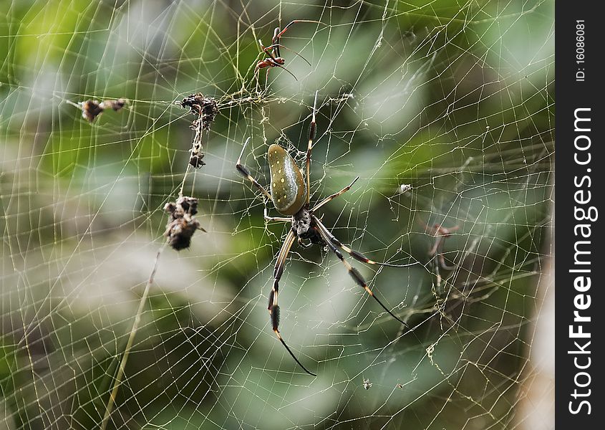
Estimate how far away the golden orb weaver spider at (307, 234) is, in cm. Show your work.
Edge pixels: (317, 92), (312, 375)
Real size ≈ 7.9 cm
Size in pixels = √((317 - 312)² + (375 - 92)²) = 283 px
Focal length ≈ 3100 px
Distance from the camera = focal length × real size / size in pixels = 3100 × 7.9 / 283 = 86.5 cm
